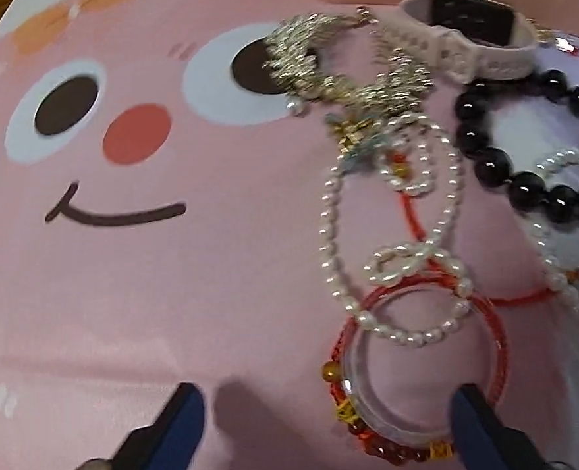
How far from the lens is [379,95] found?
158mm

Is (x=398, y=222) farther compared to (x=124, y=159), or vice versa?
(x=124, y=159)

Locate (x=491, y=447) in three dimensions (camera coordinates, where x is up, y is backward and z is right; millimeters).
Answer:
(-48, -75, 46)

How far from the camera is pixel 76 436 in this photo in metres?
0.126

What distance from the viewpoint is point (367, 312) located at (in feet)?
0.434

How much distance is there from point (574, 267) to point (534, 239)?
0.070 ft

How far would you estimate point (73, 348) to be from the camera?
0.139m

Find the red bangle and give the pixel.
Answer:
[421,373]

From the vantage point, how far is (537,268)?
134 millimetres

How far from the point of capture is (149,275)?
146mm

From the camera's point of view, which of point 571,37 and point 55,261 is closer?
point 55,261

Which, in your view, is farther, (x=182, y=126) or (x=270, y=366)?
(x=182, y=126)

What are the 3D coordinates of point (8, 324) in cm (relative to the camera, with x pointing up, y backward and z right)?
(-3.5, -14.6, -12.6)

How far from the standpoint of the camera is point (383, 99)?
0.515 feet

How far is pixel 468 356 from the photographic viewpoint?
0.125 meters

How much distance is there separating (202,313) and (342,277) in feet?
0.167

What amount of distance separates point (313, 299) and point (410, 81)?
10.3cm

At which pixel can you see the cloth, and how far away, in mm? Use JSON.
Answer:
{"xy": [62, 301], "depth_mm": 147}

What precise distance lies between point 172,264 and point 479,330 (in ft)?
0.374
